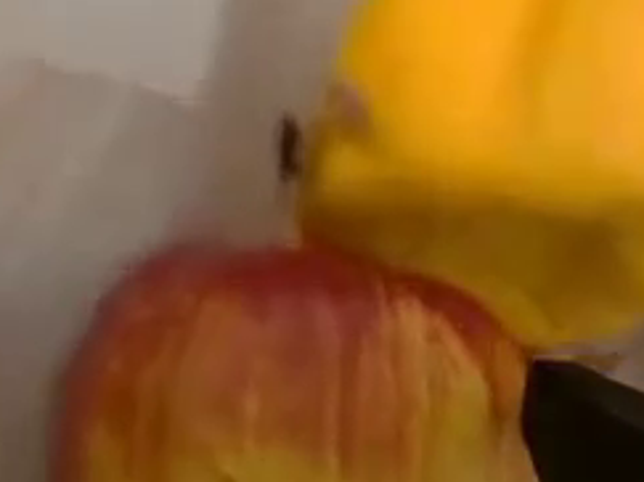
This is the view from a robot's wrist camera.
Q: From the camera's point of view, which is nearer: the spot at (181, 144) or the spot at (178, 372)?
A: the spot at (178, 372)
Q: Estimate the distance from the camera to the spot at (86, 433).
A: 112 millimeters
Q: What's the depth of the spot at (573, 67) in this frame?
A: 129 millimeters
